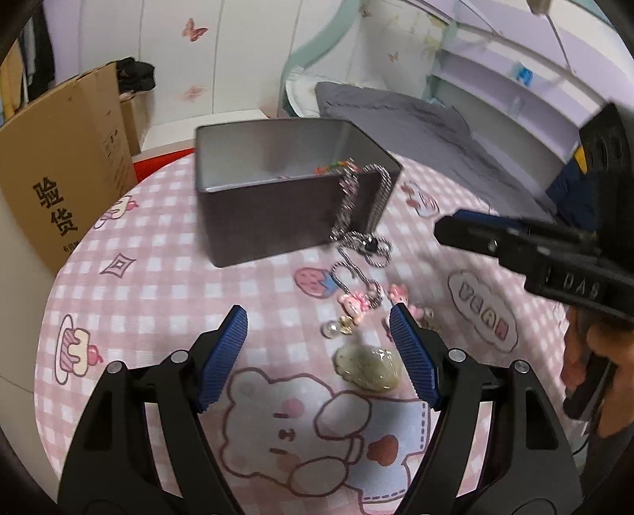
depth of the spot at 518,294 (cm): 20
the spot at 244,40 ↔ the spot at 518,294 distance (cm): 138
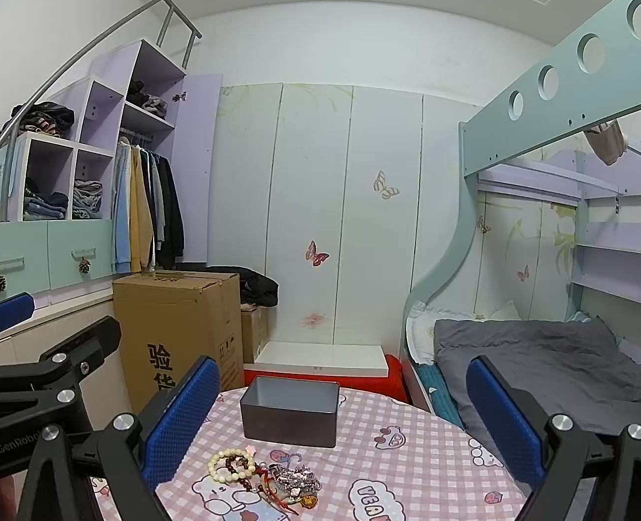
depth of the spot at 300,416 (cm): 39
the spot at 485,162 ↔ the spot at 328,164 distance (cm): 80
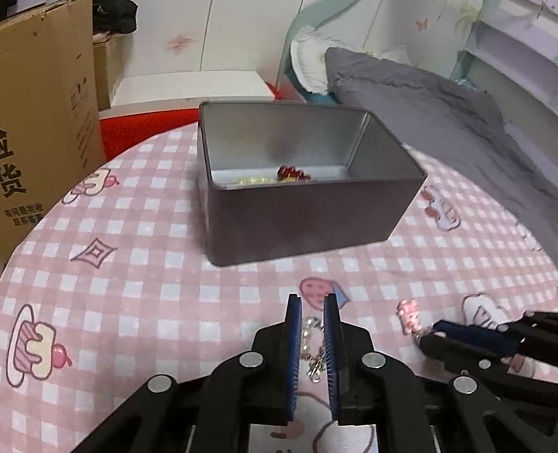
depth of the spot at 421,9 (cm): 114
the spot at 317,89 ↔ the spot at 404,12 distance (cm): 75
